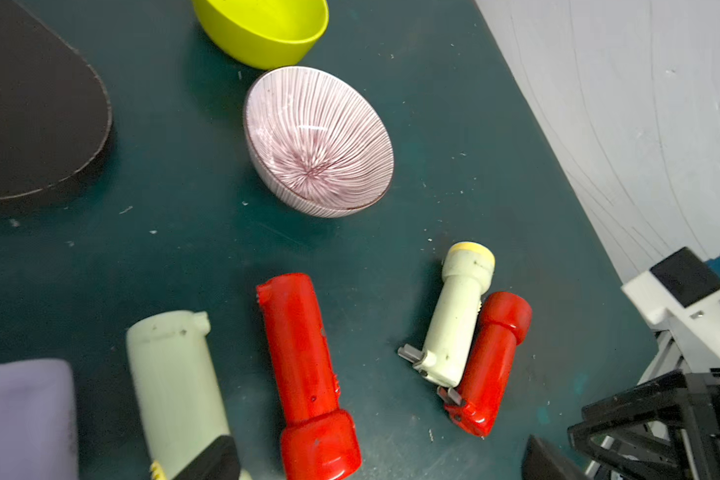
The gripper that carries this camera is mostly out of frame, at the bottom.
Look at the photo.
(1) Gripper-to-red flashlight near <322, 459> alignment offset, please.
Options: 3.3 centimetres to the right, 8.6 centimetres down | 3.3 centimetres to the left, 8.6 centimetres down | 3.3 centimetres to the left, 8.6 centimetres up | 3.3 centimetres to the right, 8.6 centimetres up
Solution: 3.3 centimetres to the left, 8.6 centimetres down
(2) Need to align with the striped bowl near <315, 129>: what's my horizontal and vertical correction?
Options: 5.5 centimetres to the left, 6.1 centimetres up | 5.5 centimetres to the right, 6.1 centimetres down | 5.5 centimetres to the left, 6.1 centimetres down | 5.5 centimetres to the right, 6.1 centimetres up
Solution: 5.5 centimetres to the left, 6.1 centimetres up
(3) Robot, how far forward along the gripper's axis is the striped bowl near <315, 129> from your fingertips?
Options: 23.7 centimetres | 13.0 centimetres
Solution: 23.7 centimetres
